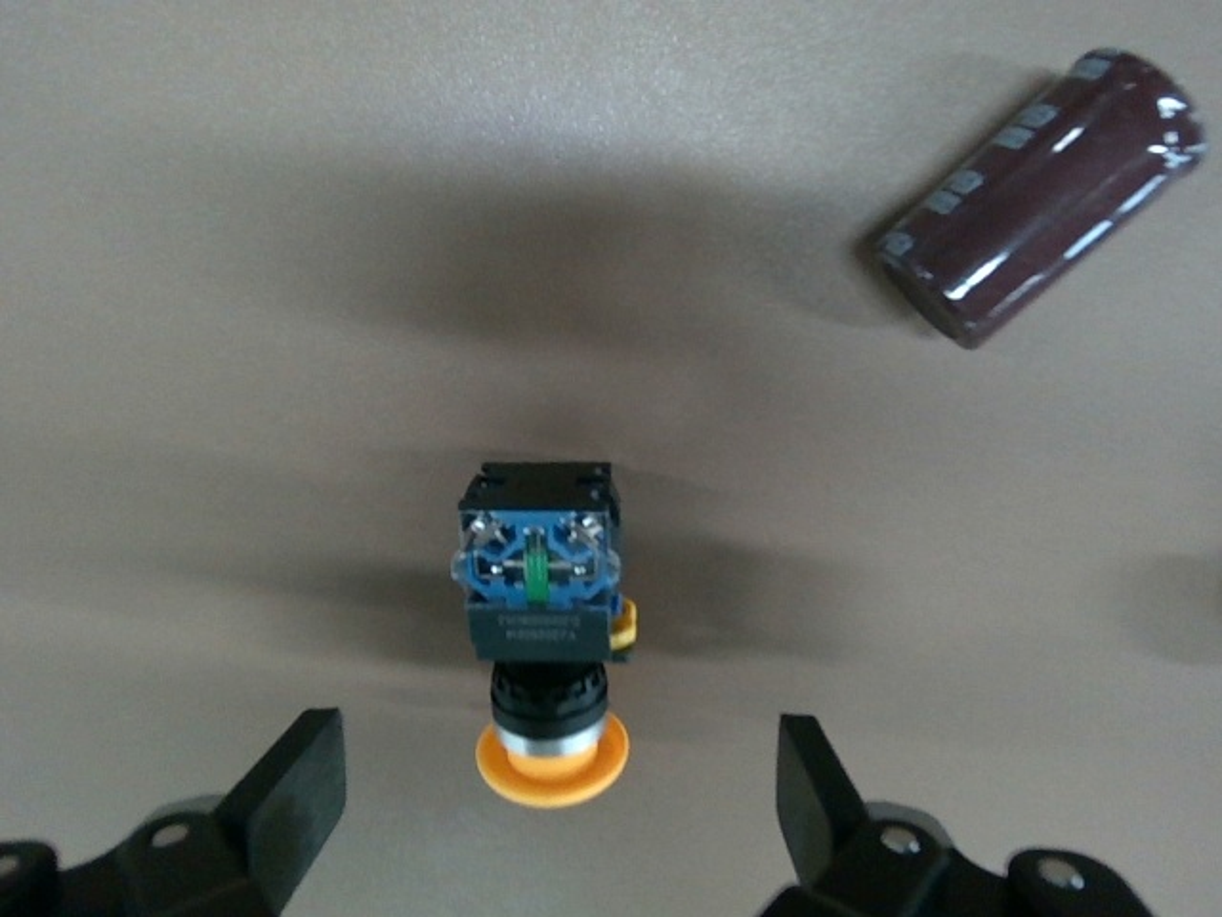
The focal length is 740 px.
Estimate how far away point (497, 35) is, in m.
0.147
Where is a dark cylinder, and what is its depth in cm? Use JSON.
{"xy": [1041, 197], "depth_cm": 13.5}
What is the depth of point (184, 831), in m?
0.106
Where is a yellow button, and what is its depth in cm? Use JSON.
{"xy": [547, 616], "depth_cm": 16.4}
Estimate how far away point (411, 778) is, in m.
0.218
